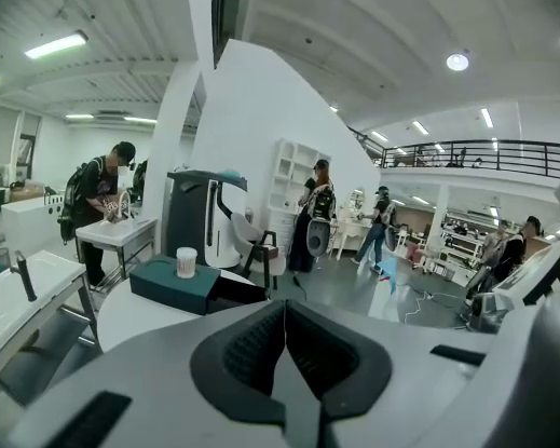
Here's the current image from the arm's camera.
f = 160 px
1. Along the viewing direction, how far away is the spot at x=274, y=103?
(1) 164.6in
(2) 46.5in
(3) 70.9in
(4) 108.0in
(4)
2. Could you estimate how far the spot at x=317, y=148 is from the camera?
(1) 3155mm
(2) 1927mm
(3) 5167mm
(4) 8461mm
(1)
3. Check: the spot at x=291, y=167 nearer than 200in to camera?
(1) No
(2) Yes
(2)
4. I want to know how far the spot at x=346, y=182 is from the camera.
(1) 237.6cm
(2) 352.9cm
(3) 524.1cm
(2)
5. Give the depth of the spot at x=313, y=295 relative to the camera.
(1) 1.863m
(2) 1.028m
(1)
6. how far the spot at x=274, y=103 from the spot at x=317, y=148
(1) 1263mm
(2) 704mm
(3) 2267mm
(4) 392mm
(1)
